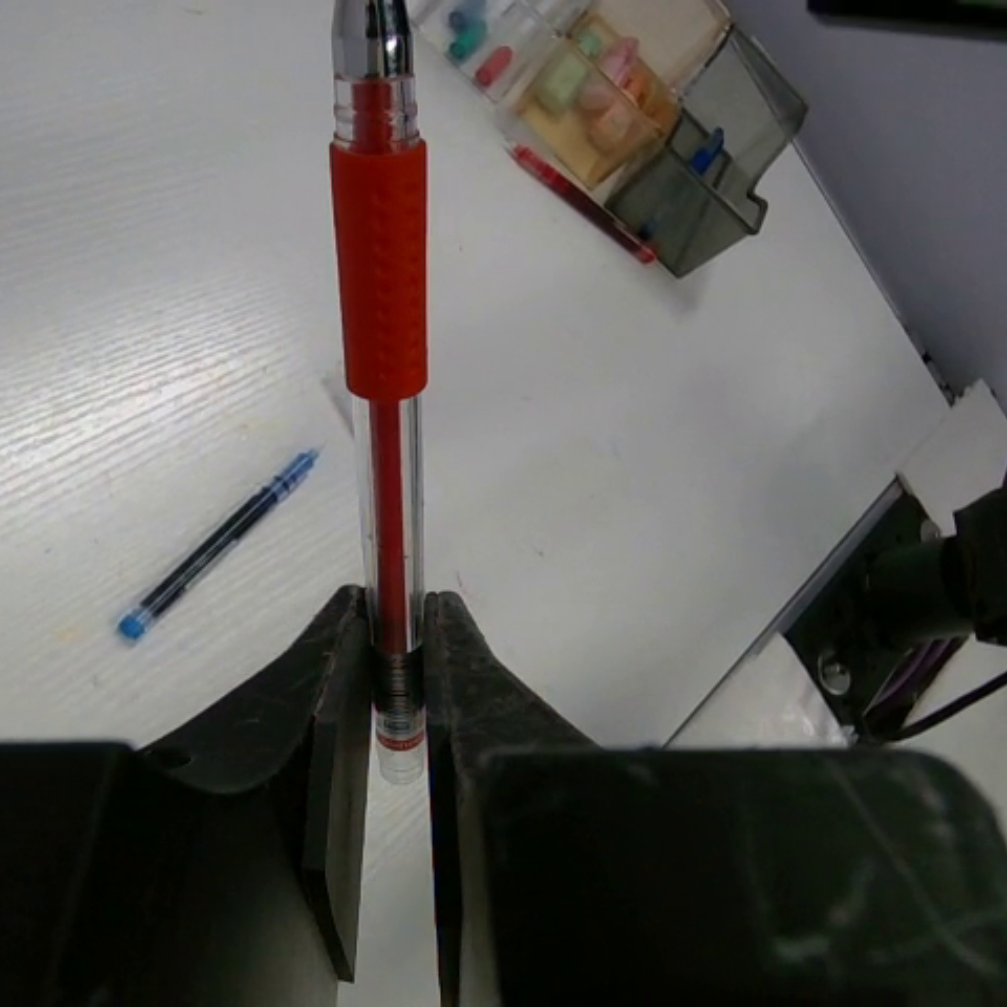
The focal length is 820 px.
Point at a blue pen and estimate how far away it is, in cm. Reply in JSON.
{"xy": [215, 544], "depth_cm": 34.1}
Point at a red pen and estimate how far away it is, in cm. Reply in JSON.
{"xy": [382, 294], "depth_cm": 9.4}
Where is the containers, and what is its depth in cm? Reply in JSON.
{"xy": [628, 118], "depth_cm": 49.4}
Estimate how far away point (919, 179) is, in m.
0.676
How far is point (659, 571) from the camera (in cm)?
46.8
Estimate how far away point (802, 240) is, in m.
0.643
